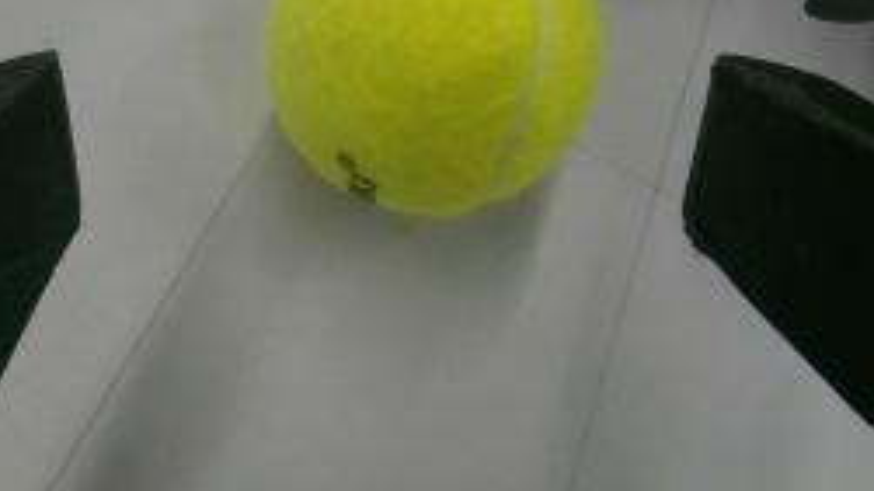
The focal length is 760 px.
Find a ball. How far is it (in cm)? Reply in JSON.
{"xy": [433, 47], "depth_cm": 12.4}
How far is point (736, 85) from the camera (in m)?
0.088
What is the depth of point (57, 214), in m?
0.094
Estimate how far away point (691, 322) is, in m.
0.179
